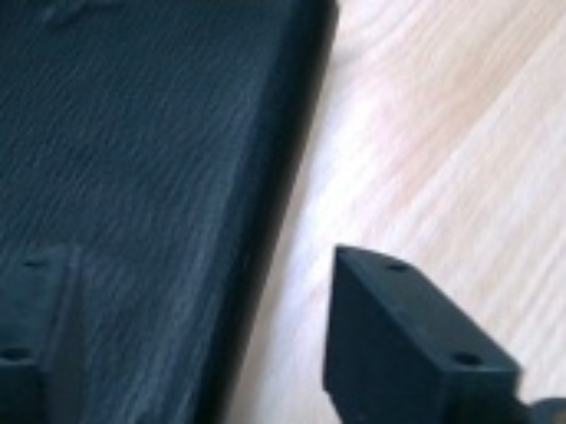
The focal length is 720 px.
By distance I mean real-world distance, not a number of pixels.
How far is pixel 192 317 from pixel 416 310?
45mm

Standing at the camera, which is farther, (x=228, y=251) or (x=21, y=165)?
(x=21, y=165)

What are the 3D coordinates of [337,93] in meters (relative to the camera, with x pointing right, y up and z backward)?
(0.013, 0.031, -0.196)

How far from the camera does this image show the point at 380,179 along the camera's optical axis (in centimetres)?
17.7

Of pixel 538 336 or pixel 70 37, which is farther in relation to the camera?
pixel 70 37

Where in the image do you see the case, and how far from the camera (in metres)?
(100, 149), 0.159 metres

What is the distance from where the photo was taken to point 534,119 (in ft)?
0.625

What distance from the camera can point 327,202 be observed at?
6.80 inches

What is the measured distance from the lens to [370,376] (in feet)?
0.293

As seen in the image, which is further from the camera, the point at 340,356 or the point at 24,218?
the point at 24,218

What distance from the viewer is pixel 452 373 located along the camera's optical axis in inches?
2.87

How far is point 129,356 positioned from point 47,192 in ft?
0.176

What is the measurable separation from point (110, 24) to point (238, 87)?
4.3 centimetres

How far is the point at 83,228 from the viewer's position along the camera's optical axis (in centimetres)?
14.0

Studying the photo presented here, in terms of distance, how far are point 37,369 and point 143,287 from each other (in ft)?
0.194

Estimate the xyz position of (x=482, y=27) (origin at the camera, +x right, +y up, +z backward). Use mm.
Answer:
(52, 49, -212)

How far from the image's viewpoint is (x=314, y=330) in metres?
0.152

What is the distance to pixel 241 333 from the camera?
13.3 centimetres
